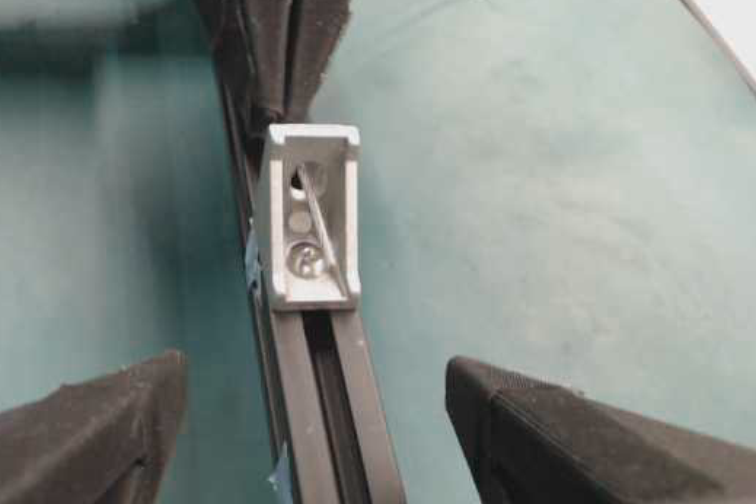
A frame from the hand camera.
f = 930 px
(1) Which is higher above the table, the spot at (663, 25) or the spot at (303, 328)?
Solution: The spot at (303, 328) is higher.
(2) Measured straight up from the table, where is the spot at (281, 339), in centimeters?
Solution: It's 3.4 cm up.
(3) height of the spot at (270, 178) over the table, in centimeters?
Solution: It's 5.4 cm up.
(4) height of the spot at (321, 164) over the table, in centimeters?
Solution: Its height is 5.4 cm.
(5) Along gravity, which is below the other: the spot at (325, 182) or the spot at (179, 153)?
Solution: It's the spot at (179, 153).
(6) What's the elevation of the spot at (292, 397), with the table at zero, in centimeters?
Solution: Its height is 3.5 cm.
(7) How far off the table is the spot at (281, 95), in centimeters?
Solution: It's 5.5 cm up.
